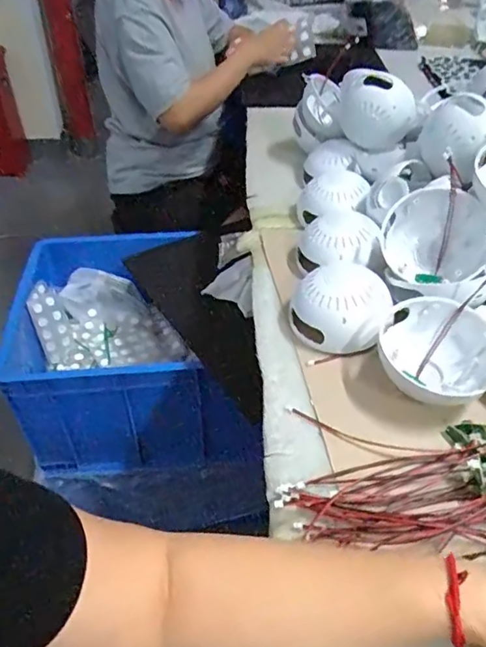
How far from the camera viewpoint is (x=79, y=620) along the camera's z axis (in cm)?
31.9

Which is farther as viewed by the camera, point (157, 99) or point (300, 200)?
point (157, 99)

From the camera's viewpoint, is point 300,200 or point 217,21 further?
point 217,21

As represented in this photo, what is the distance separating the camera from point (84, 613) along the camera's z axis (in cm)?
32.1

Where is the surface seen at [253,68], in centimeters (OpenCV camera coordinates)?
(2.0, -46.9, 95.4)

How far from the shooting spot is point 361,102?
0.705 metres

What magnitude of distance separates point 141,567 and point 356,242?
415mm

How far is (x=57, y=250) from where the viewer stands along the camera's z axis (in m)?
1.039

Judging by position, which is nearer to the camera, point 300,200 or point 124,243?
point 300,200

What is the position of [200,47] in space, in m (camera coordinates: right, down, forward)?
(-0.094, -0.606, 1.137)

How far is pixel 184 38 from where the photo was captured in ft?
3.588

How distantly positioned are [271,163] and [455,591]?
696 mm

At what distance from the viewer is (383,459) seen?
1.503 ft

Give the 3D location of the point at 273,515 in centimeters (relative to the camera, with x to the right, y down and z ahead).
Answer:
(2.6, 15.8, 42.7)

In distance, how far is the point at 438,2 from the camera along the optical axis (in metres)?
1.659

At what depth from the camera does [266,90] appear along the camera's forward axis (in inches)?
41.27

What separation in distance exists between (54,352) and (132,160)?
0.460 metres

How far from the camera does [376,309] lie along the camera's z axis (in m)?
0.530

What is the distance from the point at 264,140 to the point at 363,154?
22.0 centimetres

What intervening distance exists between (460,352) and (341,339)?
11.8cm

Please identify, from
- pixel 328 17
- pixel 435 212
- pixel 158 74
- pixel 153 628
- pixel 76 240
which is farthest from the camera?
pixel 328 17

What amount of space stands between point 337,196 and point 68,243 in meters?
0.603

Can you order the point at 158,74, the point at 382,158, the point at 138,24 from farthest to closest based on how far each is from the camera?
the point at 158,74
the point at 138,24
the point at 382,158
